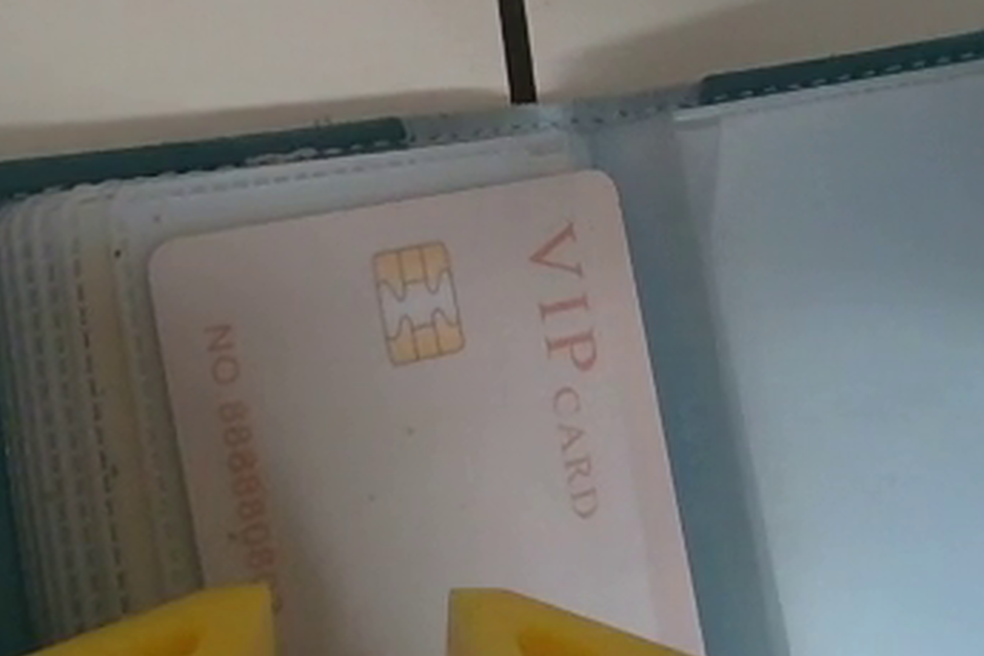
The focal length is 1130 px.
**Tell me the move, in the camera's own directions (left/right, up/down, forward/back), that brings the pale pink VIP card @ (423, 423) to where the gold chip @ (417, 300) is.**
Left 0.001 metres, up 0.012 metres and forward 0.001 metres.

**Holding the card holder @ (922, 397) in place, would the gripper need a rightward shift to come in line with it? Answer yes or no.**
Yes.

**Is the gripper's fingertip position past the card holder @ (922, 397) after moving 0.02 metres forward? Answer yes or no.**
No.

